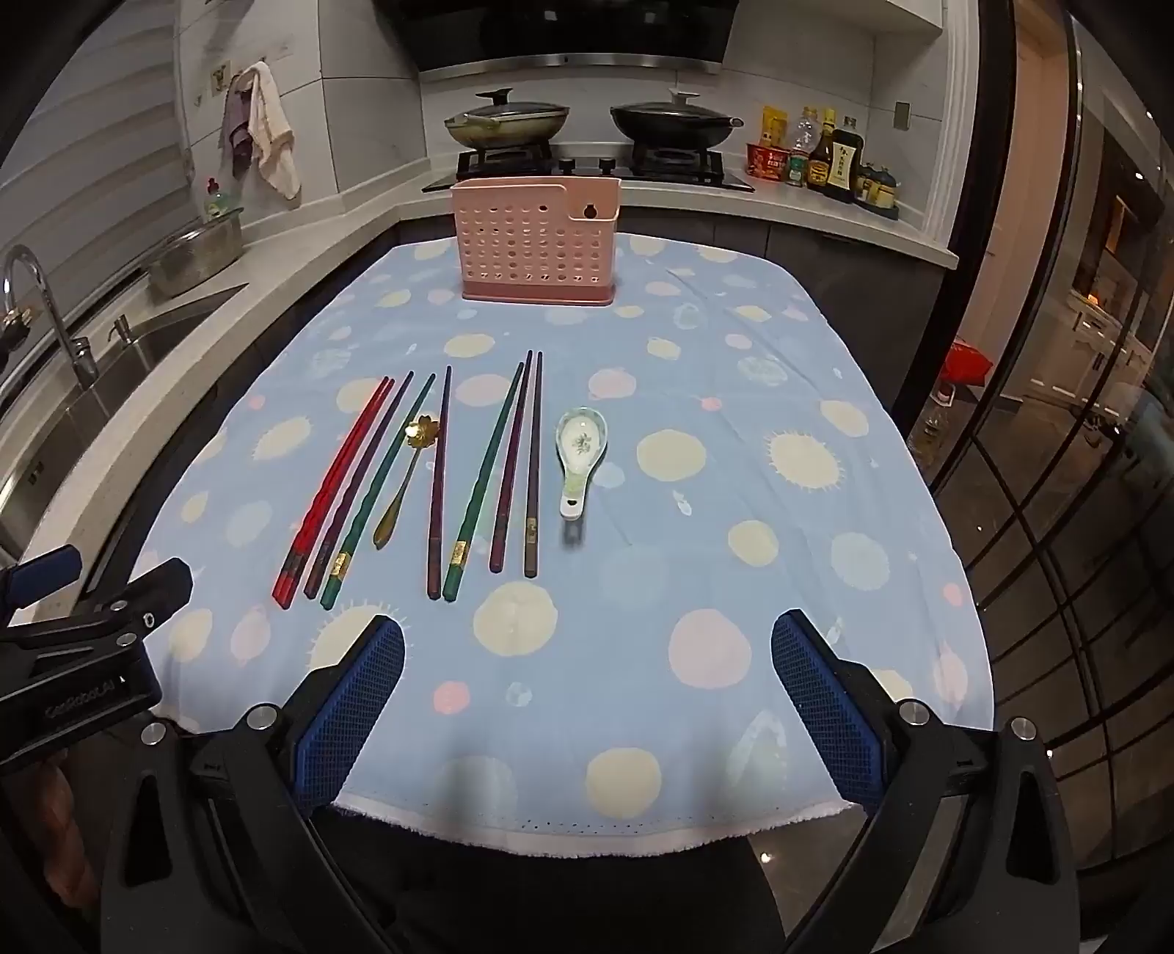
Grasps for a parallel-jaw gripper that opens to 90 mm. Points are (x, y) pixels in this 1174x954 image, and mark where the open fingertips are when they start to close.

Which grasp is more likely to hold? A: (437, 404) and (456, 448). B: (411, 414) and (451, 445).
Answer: B

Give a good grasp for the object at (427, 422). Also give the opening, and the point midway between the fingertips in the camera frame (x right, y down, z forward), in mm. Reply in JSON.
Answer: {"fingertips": [[418, 410], [429, 457]], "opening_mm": 63, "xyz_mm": [-130, -47, 336]}

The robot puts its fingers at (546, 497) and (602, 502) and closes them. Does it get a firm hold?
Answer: Yes

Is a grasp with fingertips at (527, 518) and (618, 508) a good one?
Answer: Yes

